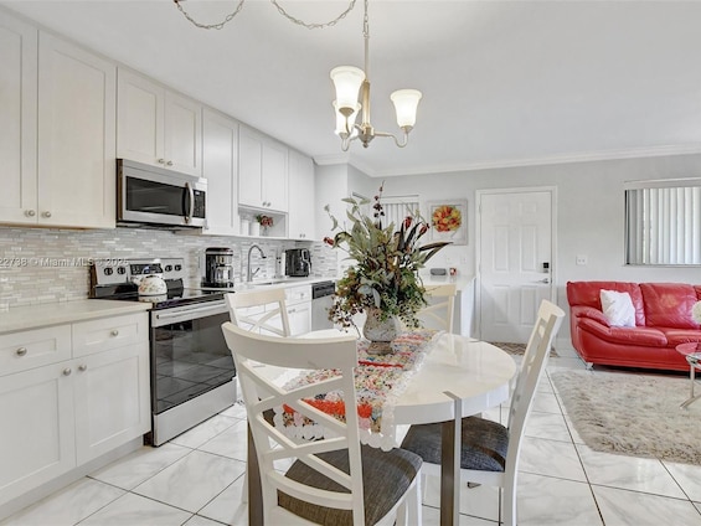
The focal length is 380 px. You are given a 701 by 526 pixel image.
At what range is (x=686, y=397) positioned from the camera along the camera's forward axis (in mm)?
2926

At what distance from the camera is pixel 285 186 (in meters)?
4.19

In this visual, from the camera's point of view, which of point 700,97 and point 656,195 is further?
point 656,195

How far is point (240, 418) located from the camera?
2.77m

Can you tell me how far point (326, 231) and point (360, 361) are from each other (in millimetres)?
3407

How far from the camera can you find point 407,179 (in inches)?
215

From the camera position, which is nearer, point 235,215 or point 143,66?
point 143,66

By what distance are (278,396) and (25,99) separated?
2.15 m

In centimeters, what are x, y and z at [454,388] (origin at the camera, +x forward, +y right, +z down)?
(122, 34, 41)

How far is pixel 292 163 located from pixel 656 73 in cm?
326

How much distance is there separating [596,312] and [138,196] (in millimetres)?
4295

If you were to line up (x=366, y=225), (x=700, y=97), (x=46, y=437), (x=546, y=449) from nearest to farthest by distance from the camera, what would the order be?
1. (x=366, y=225)
2. (x=46, y=437)
3. (x=546, y=449)
4. (x=700, y=97)

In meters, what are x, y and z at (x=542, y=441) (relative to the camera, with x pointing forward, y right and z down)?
(2.36, 1.21, 1.12)

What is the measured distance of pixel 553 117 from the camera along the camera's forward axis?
10.9 ft

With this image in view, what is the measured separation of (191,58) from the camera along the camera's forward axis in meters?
2.40

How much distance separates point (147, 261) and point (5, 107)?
1253 millimetres

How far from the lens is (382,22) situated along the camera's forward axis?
1989 mm

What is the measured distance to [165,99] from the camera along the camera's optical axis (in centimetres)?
277

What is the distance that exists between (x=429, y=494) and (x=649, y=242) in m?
4.24

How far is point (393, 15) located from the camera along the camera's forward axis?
193cm

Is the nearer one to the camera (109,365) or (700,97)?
(109,365)

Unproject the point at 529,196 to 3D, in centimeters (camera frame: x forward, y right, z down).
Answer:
(482, 230, -85)

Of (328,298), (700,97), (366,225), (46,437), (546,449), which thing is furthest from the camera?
(328,298)
